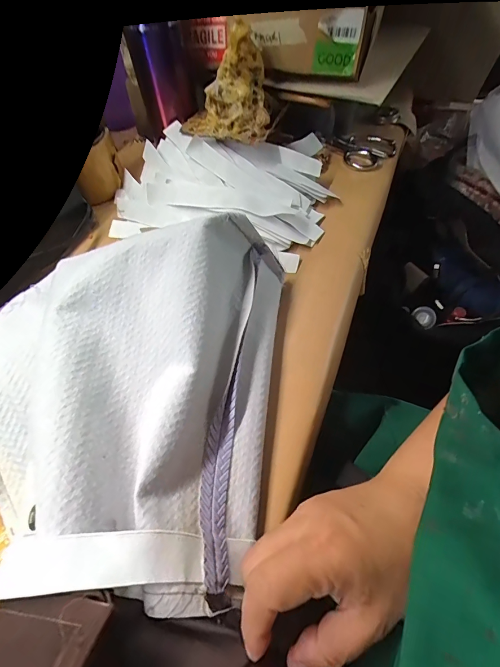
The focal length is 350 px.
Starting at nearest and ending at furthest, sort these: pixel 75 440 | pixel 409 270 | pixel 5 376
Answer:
pixel 75 440, pixel 5 376, pixel 409 270

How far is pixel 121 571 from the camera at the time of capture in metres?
0.189

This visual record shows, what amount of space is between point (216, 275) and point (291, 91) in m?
0.310

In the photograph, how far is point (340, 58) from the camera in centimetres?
40.8

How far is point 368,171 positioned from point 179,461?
464 millimetres

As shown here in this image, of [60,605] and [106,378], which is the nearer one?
[60,605]

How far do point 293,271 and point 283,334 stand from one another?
8.3cm

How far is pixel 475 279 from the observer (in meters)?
0.575

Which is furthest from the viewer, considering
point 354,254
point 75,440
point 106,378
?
point 354,254

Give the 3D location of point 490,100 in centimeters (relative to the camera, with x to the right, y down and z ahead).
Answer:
(35.4, -34.3, 51.3)

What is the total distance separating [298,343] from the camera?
0.355 metres

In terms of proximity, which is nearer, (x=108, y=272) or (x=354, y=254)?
(x=108, y=272)

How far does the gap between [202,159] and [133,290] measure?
0.770 feet

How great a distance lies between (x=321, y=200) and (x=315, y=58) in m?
0.163

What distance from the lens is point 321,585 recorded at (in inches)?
6.23

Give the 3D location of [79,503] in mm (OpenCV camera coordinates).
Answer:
(-101, 101, 207)

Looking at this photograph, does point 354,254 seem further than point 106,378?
Yes

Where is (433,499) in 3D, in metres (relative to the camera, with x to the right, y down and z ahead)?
(0.086, 0.078, 0.164)

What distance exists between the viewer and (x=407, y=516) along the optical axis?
0.180 metres

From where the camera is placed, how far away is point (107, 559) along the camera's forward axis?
191mm

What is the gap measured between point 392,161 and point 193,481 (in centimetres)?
51.1

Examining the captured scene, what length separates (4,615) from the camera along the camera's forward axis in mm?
187

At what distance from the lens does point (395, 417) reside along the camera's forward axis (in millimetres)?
388
